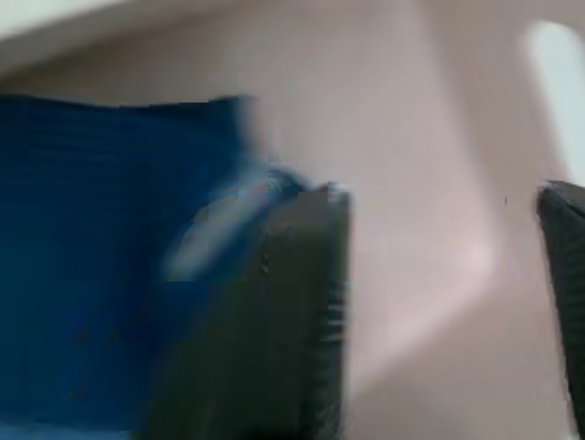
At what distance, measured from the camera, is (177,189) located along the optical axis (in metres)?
0.21

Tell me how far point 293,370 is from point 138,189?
0.15 metres

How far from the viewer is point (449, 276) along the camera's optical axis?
0.31 meters

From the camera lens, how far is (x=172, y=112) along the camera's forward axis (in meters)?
0.20

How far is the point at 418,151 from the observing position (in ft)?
0.98

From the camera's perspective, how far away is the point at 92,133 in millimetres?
195

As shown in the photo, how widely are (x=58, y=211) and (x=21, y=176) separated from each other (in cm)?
1.2

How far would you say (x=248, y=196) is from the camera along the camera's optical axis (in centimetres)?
21.5

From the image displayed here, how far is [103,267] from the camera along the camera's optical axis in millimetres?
198

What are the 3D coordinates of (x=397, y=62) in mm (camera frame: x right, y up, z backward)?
(43, 64, -290)

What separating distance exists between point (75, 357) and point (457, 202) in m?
0.17

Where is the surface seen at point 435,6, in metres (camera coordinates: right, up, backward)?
(0.058, 0.087, -0.288)

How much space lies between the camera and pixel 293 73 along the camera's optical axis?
0.27m

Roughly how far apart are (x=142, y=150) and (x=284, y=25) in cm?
9.3

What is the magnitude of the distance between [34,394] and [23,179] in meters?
0.05

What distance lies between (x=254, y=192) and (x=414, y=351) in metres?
0.11

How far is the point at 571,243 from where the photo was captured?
8.5cm

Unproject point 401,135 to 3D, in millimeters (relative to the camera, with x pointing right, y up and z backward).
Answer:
(45, 35, -295)
